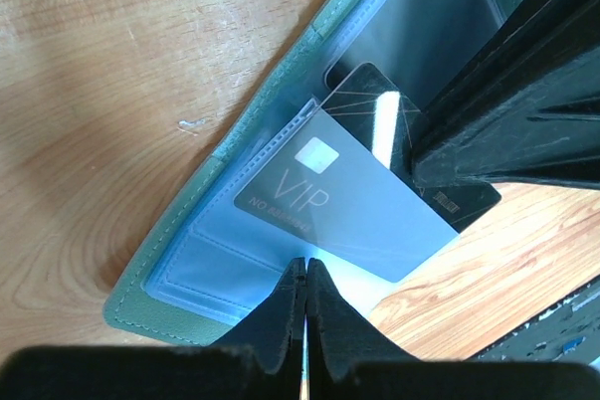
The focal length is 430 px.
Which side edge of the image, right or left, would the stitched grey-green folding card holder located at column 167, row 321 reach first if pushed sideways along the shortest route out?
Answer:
Left.
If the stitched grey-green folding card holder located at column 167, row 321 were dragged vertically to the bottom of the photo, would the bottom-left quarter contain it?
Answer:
Yes.
